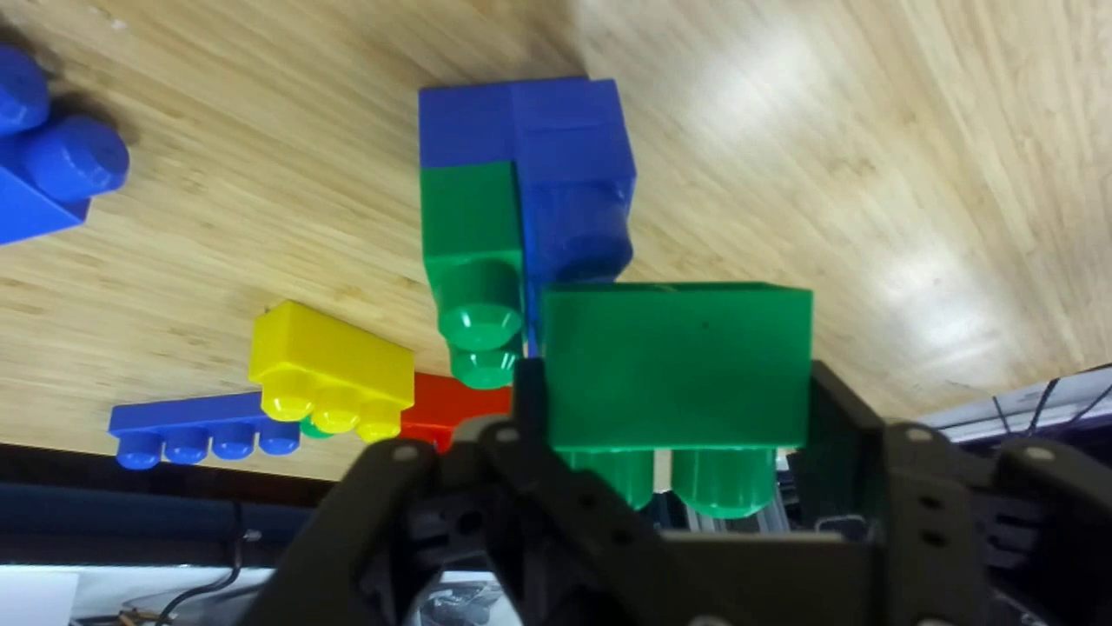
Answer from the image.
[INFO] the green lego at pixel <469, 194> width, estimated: 30 millimeters
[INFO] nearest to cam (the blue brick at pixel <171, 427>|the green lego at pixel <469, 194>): the green lego
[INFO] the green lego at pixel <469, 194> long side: 78 millimeters
